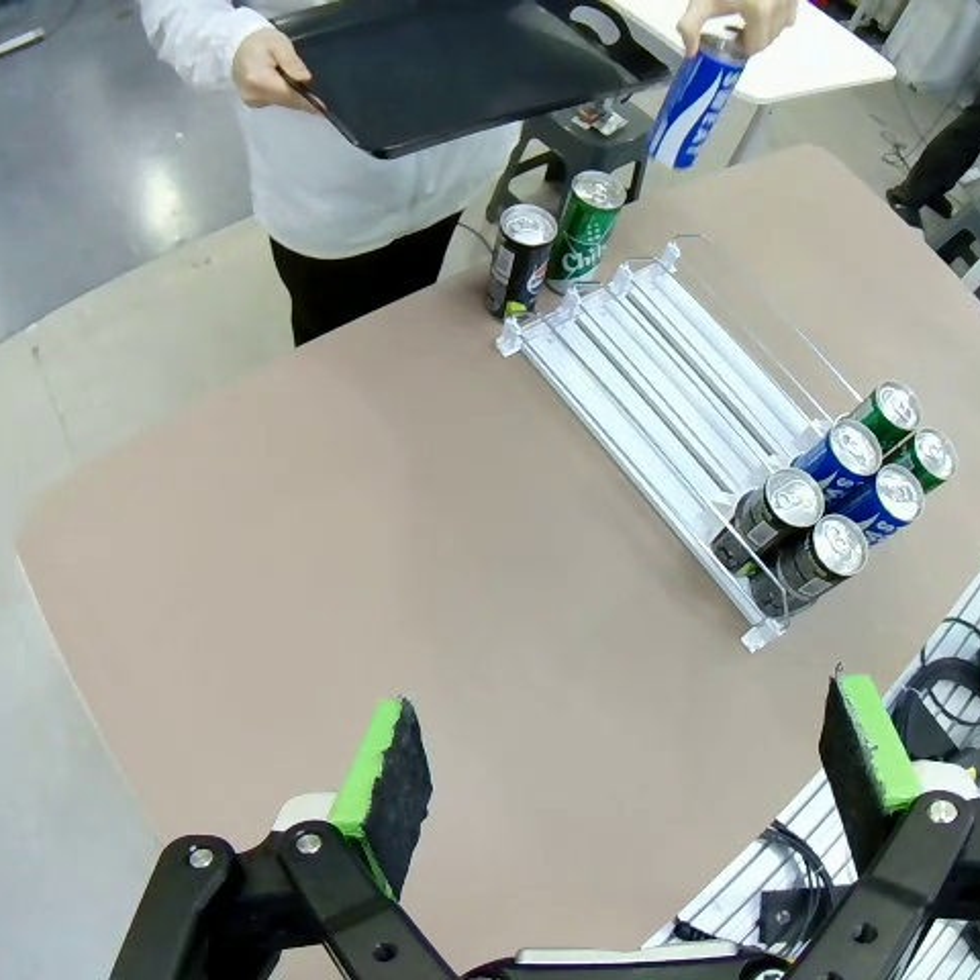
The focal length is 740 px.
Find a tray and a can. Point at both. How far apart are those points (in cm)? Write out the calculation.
Tray: pixel (415, 76), depth ≈ 60.9 cm
Can: pixel (529, 229), depth ≈ 63.4 cm
Offset across the image ≈ 19.0 cm
Depth offset = 63.4 − 60.9 = 2.5 cm
Distance = √(offset across the image² + depth offset²) = √(19.0² + 2.5²) = 19.2 cm
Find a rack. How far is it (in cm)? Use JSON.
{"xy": [652, 352], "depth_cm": 74.5}
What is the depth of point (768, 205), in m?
0.920
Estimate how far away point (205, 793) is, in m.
0.479
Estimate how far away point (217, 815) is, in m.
0.475
